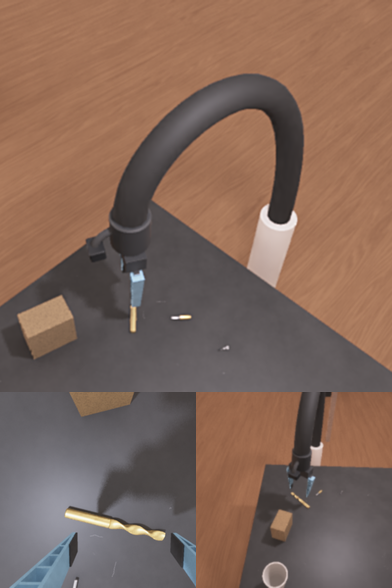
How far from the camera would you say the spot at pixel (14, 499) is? The spot at pixel (14, 499) is at a depth of 9 inches.
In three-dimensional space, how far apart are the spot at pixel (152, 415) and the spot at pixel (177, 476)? The actual distance between the spot at pixel (152, 415) and the spot at pixel (177, 476) is close to 3 inches.
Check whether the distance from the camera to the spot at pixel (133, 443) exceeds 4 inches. Yes
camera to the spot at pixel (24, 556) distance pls Relative to the camera, the spot at pixel (24, 556) sits at a depth of 9 inches.
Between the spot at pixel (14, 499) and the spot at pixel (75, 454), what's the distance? The segment joining the spot at pixel (14, 499) and the spot at pixel (75, 454) has a length of 4 inches.
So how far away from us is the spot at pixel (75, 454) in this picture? The z-distance from the camera to the spot at pixel (75, 454) is 9 inches.
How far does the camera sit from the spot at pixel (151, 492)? The z-distance from the camera to the spot at pixel (151, 492) is 9 inches.
